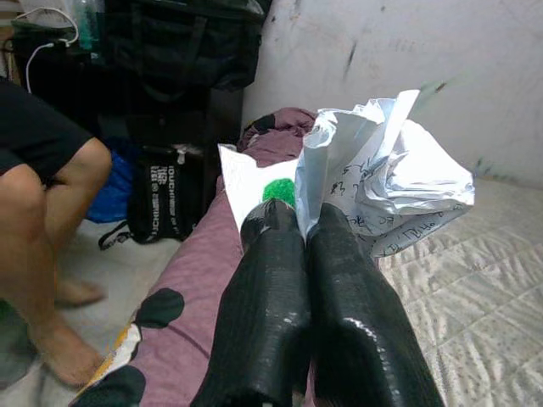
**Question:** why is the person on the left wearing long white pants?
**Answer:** they're not, they're wearing black shorts

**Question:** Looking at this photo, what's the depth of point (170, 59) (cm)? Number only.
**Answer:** 95.3

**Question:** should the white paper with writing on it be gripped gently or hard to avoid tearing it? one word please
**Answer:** gently

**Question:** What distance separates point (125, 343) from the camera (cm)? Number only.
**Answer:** 48.5

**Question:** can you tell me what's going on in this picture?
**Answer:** a black two-fingered gripper is reaching toward some white paper on a bed, with a person's bare legs and some black bags off to the left.

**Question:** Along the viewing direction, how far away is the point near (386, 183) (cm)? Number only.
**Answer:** 11.3

